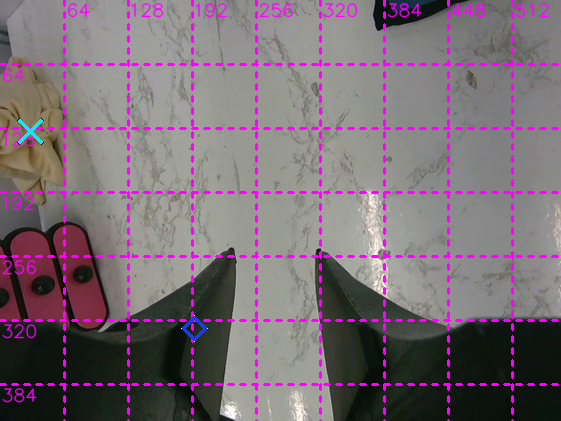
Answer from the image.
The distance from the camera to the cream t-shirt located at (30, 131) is 22.4 inches.
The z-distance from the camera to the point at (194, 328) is 3.1 inches.
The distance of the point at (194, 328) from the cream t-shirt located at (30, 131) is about 25.6 inches.
